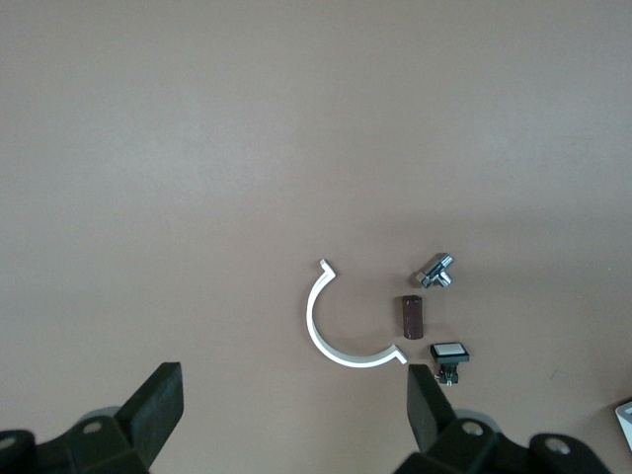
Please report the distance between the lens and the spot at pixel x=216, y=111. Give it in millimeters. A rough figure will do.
549

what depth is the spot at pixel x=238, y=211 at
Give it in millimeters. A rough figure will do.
570

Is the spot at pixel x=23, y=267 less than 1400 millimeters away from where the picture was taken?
Yes

